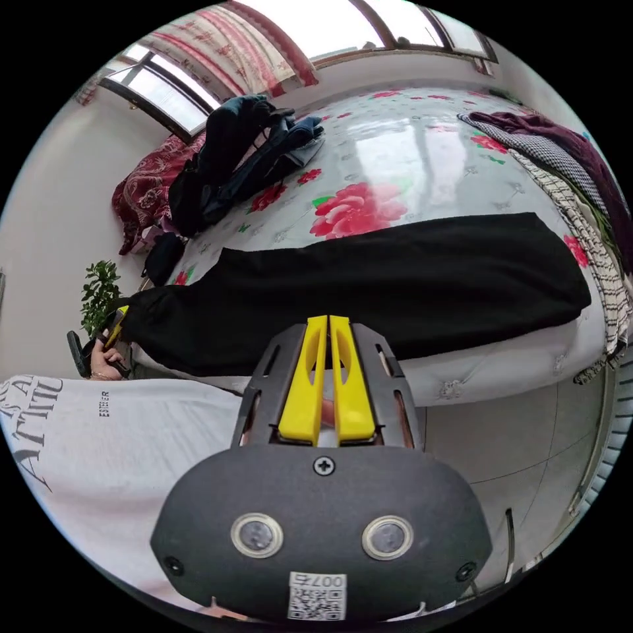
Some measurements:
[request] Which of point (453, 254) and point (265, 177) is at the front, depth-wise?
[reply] Point (453, 254)
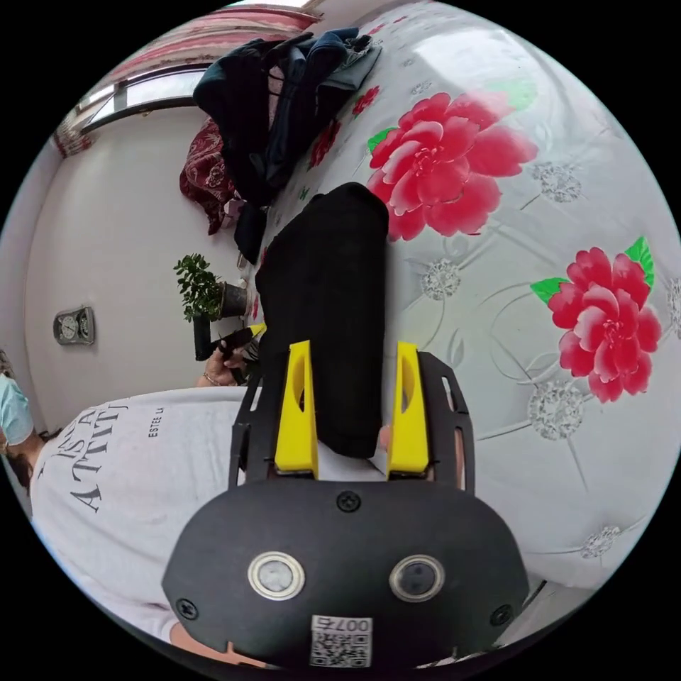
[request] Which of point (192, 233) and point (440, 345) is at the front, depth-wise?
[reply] Point (440, 345)
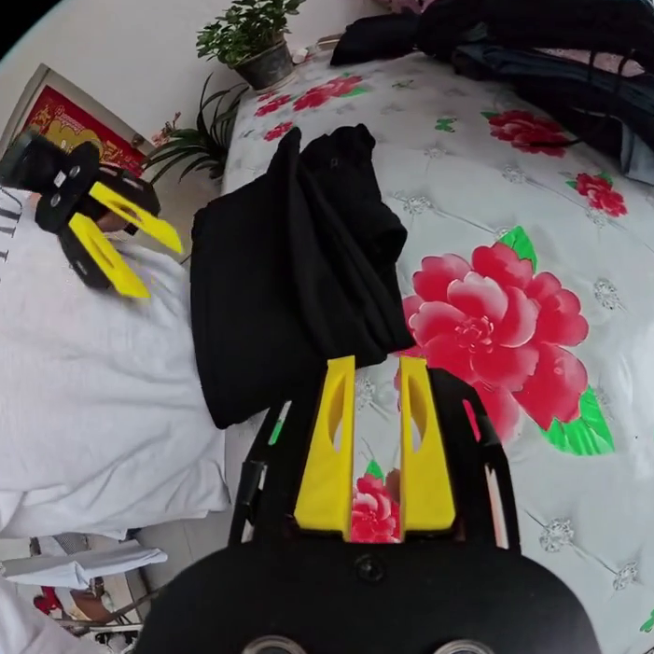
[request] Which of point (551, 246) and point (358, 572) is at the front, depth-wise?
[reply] Point (358, 572)
